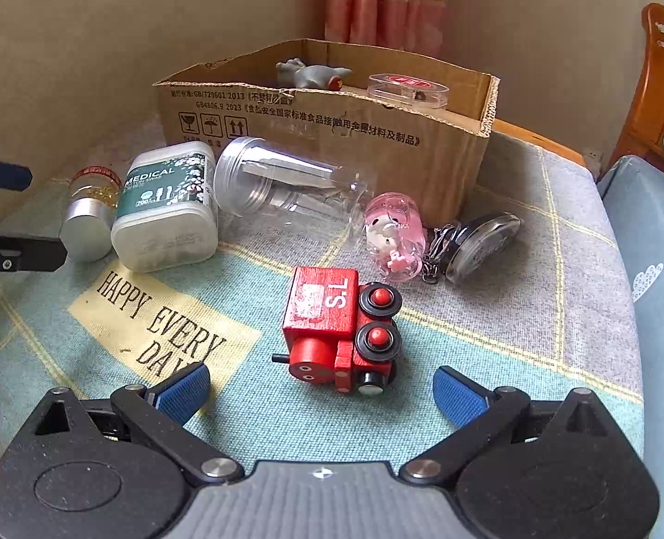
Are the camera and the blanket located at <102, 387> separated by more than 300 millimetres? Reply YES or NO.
NO

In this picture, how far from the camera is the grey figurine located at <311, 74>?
306 millimetres

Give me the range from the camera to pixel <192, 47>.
404 millimetres

